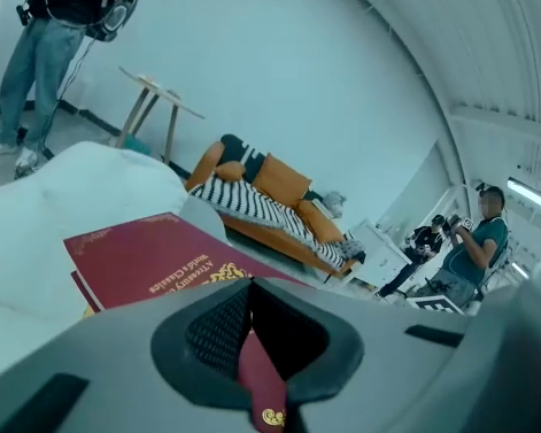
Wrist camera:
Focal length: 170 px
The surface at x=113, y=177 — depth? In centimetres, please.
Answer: About 34cm.
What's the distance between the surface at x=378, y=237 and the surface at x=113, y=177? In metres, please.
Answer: About 2.52m.
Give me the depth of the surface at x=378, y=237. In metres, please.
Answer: About 2.08m.
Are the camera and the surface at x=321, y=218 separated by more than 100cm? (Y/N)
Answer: Y.
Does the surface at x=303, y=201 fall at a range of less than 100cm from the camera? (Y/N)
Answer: N.
